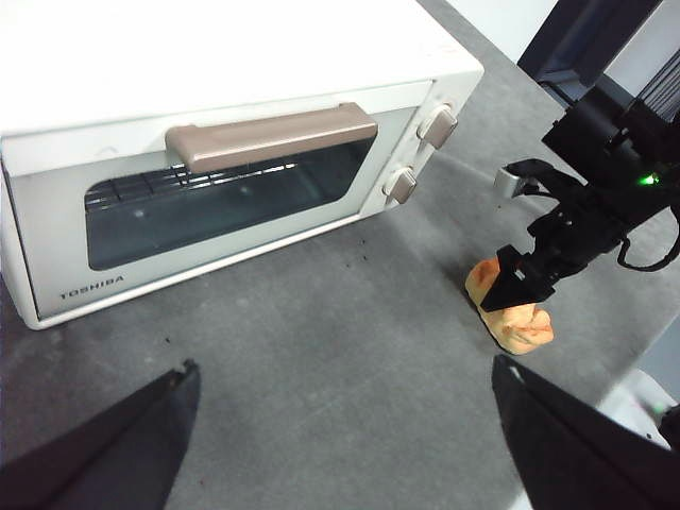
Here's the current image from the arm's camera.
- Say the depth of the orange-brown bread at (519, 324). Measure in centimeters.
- 47.9 centimeters
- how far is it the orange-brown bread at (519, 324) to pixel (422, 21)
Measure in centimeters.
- 29.5 centimeters
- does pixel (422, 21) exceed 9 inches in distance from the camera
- Yes
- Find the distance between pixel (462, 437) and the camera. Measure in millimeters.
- 427 millimeters
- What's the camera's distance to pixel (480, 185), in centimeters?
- 67.2 centimeters
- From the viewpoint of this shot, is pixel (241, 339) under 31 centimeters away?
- No
